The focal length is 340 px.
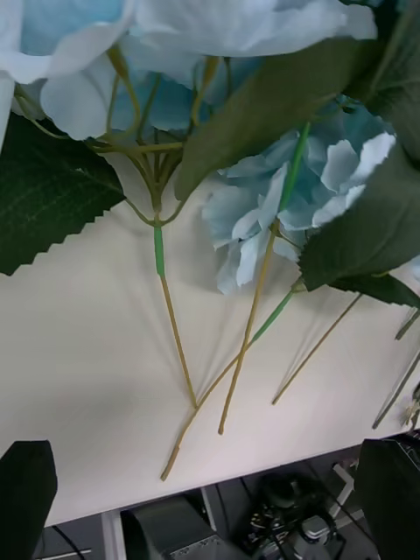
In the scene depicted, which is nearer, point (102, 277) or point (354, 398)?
point (102, 277)

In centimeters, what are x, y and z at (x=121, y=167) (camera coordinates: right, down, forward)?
(-4.6, -5.9, 18.0)

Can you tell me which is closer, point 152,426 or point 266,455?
point 152,426

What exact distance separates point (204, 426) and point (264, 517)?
2.239 metres

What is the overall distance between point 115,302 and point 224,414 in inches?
6.53

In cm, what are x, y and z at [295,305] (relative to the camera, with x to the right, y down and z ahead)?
(7.8, 2.3, 30.5)

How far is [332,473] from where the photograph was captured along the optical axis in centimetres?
264.0

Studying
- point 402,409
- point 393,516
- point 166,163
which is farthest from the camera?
point 402,409

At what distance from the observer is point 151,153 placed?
0.593ft

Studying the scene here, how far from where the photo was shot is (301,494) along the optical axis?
7.039 ft

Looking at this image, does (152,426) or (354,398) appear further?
(354,398)

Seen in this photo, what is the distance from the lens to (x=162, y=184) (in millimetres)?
192

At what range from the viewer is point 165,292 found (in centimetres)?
22.3

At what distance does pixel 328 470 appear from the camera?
259.9 cm

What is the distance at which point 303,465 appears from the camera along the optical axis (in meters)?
2.370

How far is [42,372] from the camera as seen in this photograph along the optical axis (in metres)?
0.204

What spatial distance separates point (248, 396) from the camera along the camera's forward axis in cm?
32.5

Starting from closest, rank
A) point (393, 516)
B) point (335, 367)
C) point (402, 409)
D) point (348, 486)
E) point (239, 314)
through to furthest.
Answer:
point (393, 516)
point (239, 314)
point (335, 367)
point (402, 409)
point (348, 486)

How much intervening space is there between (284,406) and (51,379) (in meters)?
0.251

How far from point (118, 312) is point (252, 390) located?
169 millimetres

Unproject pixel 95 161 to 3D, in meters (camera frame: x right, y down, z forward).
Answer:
(-0.052, -0.055, 0.159)

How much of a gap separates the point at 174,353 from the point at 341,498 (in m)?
2.977

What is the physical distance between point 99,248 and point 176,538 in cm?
52.7
